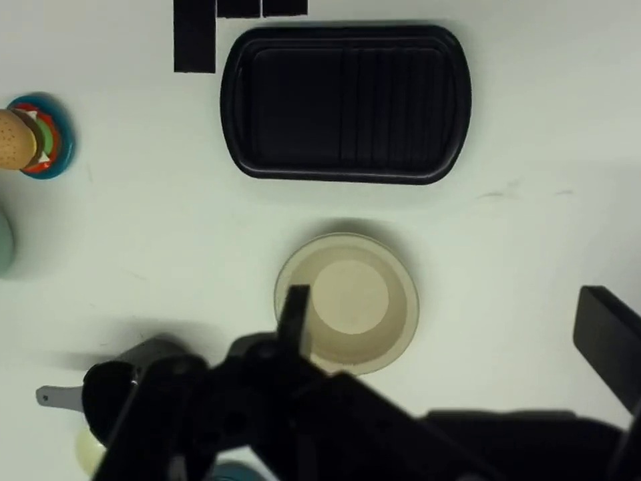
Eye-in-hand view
Going straight from pixel (280, 296) to the bowl located at (352, 297) covers 3.2 in.
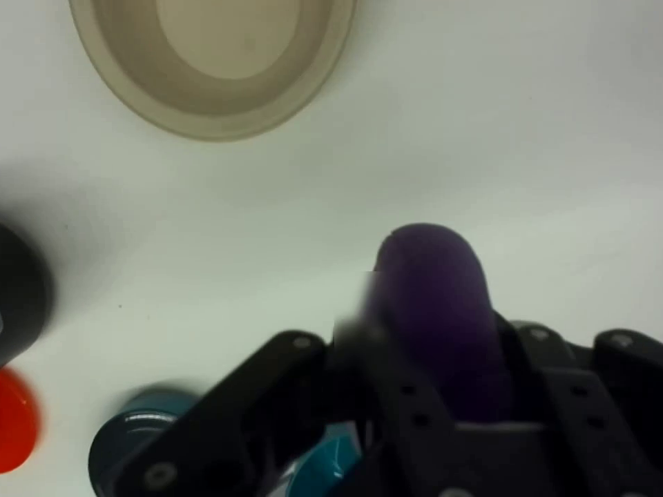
Going straight from pixel (624, 119) to the flat white tabletop located at (225, 221) covers 9.9 in.
